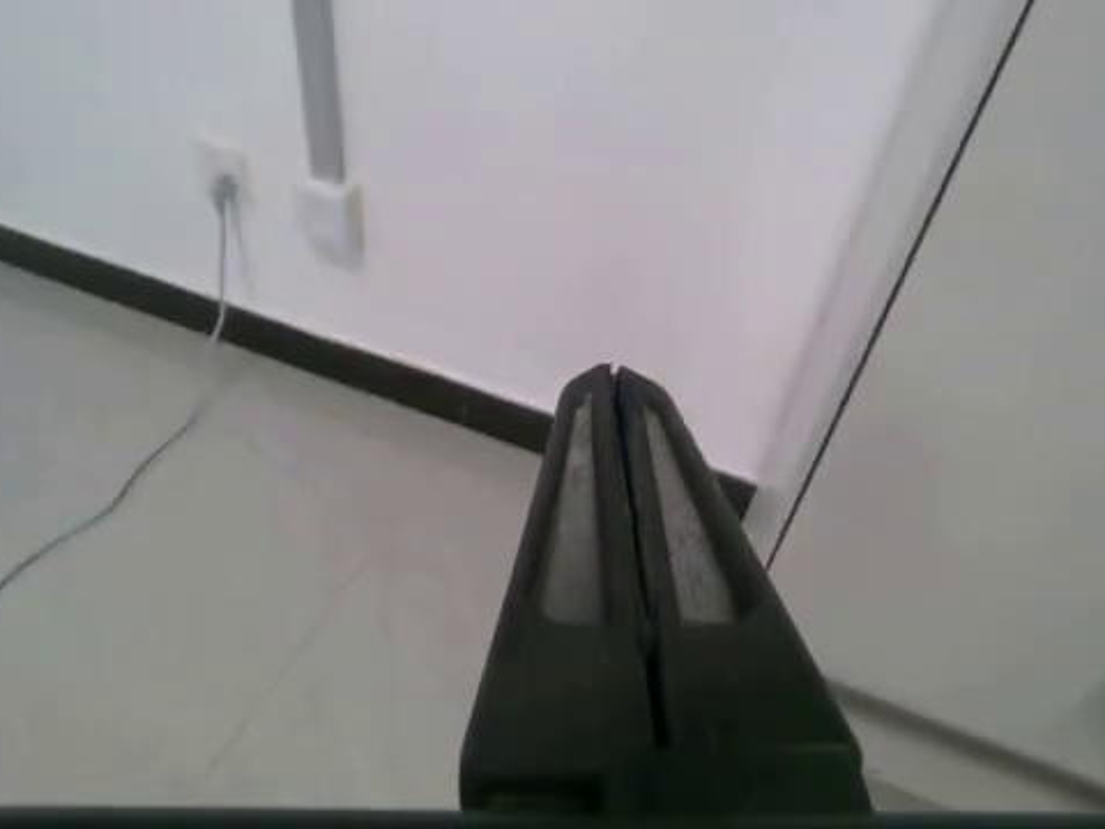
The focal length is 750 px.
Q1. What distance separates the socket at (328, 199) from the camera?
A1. 73.8cm.

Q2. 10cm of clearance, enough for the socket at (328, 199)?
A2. Yes.

